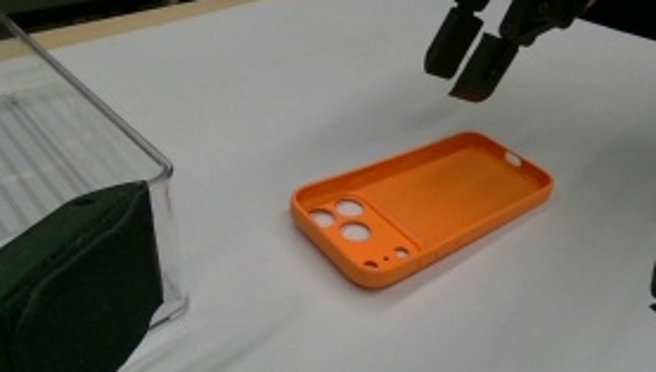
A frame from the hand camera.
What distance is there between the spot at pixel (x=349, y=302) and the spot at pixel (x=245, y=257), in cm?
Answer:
5.9
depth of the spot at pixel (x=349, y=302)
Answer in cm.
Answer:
24.3
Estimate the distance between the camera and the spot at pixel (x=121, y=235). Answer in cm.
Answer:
8.1
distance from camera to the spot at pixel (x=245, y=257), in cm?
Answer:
26.4
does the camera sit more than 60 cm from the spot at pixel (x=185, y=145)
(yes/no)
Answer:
no
